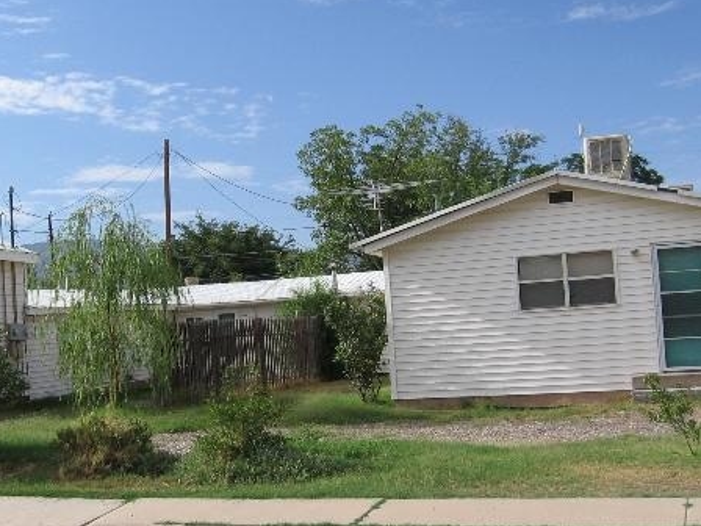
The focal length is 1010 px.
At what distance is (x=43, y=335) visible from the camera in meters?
18.3

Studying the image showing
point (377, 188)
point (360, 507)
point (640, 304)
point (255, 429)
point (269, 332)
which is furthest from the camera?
point (377, 188)

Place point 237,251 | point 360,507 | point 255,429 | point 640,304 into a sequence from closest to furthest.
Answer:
point 360,507, point 255,429, point 640,304, point 237,251

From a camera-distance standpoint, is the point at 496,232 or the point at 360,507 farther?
the point at 496,232

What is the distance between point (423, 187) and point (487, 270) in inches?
1206

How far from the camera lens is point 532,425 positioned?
14705 millimetres

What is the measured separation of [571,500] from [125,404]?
39.1 feet

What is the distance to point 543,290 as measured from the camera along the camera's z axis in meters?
17.3

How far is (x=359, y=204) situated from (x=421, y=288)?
33.2 metres

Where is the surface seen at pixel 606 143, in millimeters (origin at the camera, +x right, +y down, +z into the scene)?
(4986, -2335, 19928)

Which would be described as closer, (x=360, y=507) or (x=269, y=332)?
(x=360, y=507)

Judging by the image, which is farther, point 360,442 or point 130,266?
point 130,266

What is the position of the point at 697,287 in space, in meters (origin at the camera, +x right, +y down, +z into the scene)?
(5.64, 0.40, 16.69)

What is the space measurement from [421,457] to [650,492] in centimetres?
295

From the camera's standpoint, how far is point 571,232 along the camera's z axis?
56.2ft

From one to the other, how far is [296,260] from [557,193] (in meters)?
30.2

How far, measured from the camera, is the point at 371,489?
963cm

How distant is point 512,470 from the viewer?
33.2ft

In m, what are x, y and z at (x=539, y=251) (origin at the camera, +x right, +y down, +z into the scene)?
(3.18, -0.20, 17.22)

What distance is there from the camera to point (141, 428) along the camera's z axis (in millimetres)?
11679

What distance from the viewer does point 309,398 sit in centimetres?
1815

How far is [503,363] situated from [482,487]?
799cm

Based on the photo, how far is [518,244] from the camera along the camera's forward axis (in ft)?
56.9
